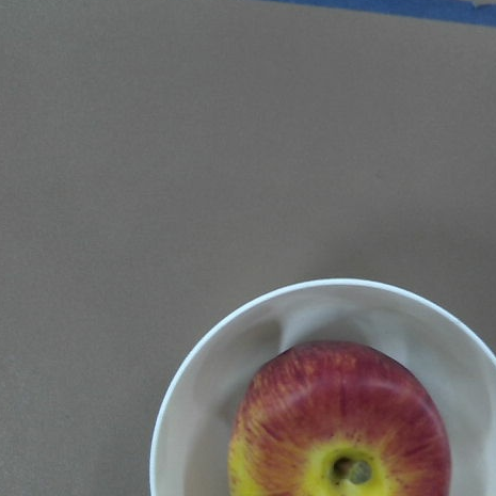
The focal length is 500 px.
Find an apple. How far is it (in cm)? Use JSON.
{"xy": [337, 420], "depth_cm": 15.4}
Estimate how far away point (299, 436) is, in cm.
15.4
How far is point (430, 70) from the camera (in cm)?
20.5
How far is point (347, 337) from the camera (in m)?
0.191
